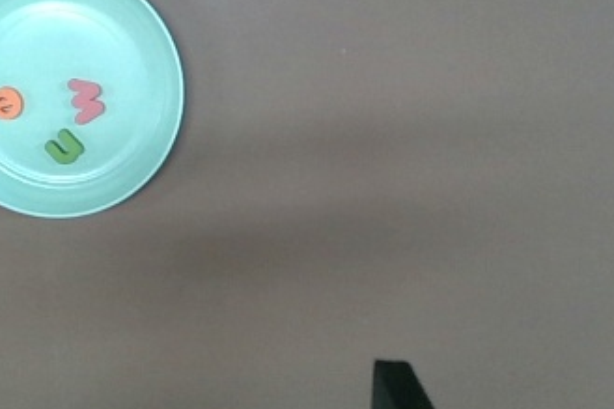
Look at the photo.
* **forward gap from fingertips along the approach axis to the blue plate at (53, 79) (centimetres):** 41.1
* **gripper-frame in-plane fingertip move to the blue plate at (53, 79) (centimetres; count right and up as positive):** [-11.1, 3.8]
